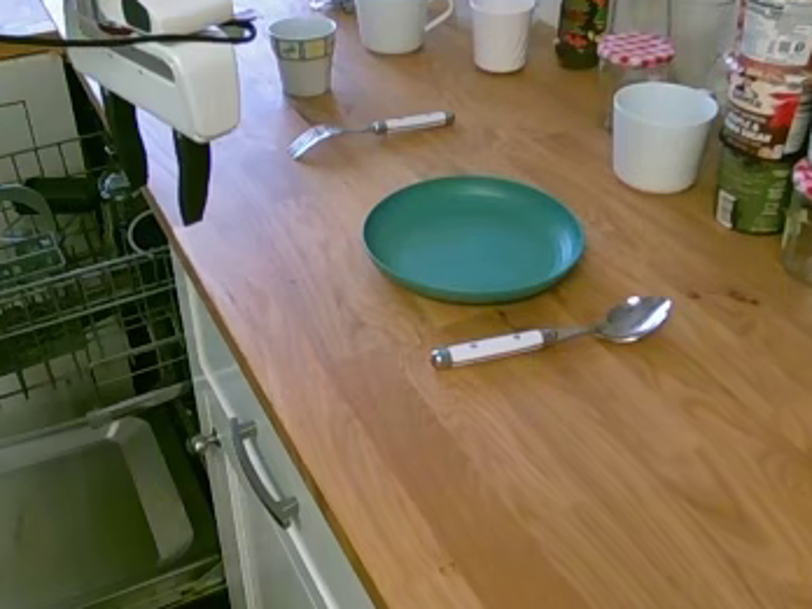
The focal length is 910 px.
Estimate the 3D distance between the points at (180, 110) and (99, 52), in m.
0.118
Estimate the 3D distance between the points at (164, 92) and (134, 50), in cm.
4.7
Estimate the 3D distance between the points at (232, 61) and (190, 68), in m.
0.034
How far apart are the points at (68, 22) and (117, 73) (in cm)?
7.6
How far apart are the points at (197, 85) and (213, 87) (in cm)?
1.3
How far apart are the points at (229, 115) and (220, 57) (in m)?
0.043
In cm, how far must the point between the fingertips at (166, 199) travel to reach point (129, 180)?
4.3
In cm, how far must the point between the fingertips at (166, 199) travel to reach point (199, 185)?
6.3
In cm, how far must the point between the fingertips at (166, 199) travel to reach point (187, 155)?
9.0
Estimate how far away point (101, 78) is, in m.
0.739
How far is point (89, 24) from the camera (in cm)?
72.5
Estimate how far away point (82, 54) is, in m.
0.749
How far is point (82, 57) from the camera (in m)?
0.751
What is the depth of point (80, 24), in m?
0.737
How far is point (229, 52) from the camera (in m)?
0.652
